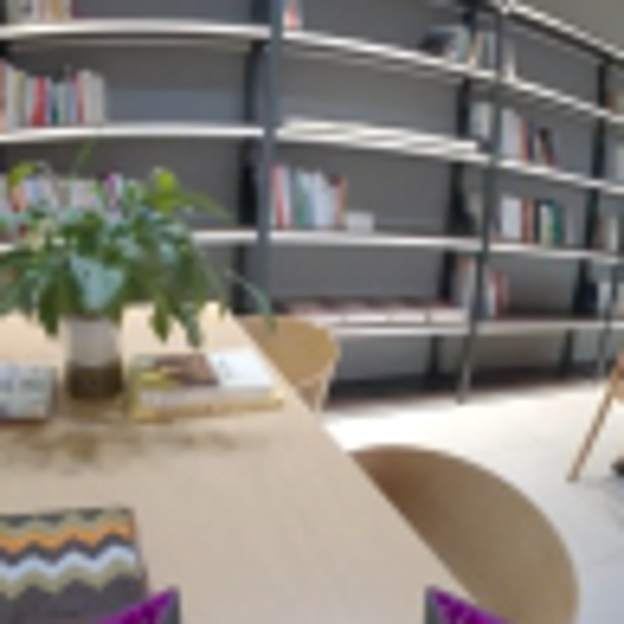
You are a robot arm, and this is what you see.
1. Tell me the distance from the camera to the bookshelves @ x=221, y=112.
Around 7.4ft
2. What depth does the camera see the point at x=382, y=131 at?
Around 7.4ft
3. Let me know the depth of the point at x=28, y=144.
Around 6.5ft
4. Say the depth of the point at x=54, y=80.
Around 6.4ft
